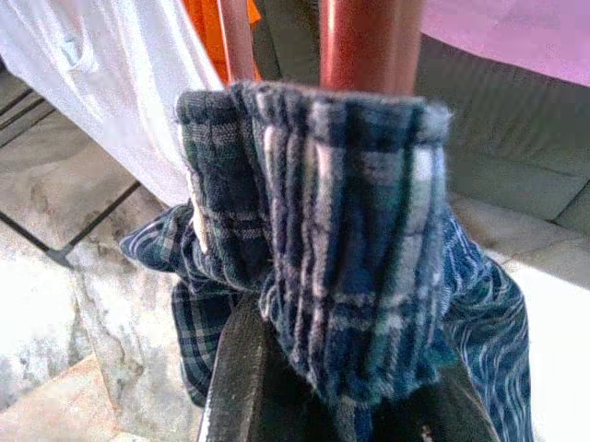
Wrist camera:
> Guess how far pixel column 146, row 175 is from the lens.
0.767 metres.
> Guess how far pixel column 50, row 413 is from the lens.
0.802 metres.
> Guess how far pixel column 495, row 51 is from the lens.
0.577 metres.
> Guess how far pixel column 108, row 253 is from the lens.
1.025 metres.
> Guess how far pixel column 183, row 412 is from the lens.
0.759 metres.
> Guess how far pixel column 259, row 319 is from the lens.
0.066 metres.
